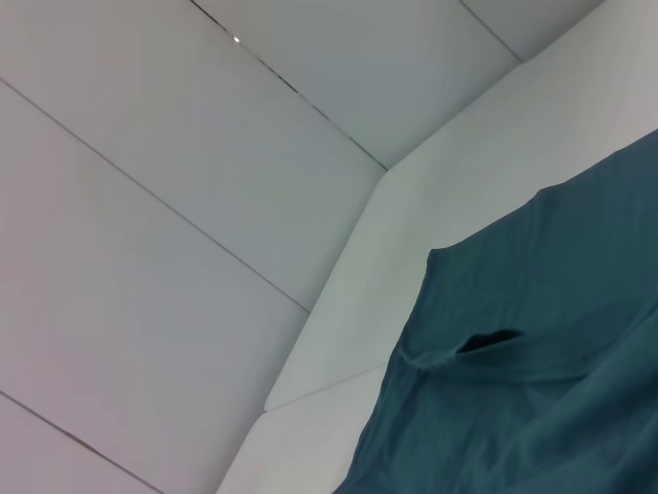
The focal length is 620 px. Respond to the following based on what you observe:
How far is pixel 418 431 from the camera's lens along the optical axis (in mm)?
563

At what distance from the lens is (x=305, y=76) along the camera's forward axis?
3.949ft

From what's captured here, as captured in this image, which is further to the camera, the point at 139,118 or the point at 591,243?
the point at 139,118

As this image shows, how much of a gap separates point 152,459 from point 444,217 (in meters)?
0.55

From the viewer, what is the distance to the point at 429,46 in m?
1.07

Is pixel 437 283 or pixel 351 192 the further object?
pixel 351 192

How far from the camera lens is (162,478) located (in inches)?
36.30

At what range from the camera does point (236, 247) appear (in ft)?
3.59

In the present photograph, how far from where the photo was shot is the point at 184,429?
0.96 m

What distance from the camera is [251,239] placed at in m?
1.11

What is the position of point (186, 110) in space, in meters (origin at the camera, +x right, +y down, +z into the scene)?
(-0.267, -0.251, 1.126)

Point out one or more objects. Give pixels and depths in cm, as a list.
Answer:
- shirt (535, 413): 44.9 cm

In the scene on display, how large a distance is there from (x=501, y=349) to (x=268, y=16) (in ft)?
2.75

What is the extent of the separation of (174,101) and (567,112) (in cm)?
68.0

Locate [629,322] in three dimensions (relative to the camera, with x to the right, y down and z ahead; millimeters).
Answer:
(202, 50, 430)

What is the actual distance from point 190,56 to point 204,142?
0.570 ft

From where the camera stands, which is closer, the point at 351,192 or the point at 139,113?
the point at 139,113

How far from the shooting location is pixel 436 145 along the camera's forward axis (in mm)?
1156
